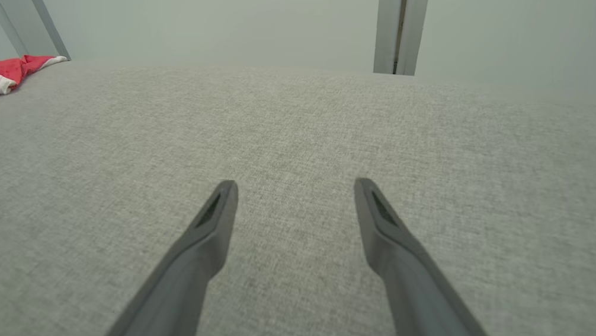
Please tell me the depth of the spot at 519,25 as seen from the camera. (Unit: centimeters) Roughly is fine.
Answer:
It's about 45 cm away.
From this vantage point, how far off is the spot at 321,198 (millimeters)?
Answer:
I'd say 131 mm.
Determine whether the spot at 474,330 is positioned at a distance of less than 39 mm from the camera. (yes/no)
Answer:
No
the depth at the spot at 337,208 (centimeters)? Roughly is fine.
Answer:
Approximately 13 cm.
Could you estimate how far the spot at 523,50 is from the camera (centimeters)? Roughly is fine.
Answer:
That's 46 cm.
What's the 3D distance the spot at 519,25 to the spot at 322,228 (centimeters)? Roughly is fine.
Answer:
It's about 52 cm.
